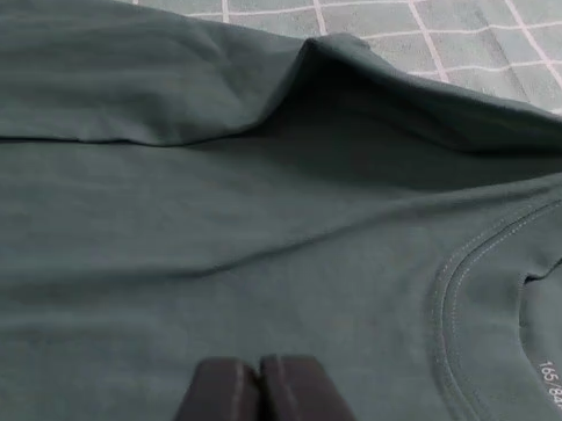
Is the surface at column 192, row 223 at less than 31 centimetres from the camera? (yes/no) no
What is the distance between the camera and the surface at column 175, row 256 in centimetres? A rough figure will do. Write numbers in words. thirty-eight centimetres
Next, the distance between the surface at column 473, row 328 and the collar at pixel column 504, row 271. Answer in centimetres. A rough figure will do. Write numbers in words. three centimetres
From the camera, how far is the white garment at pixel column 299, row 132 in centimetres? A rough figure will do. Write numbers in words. not in view
